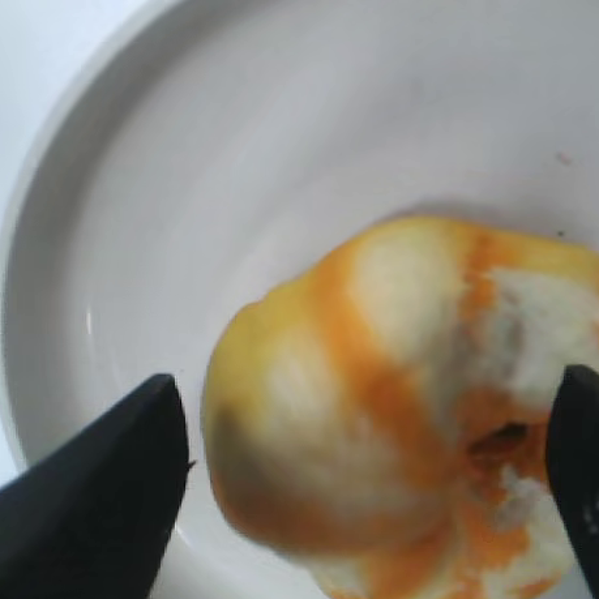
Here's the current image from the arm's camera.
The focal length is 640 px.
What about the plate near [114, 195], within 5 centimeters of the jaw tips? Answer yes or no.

No.

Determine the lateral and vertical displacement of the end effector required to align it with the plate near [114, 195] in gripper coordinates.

Left by 5.9 centimeters / up by 3.1 centimeters.

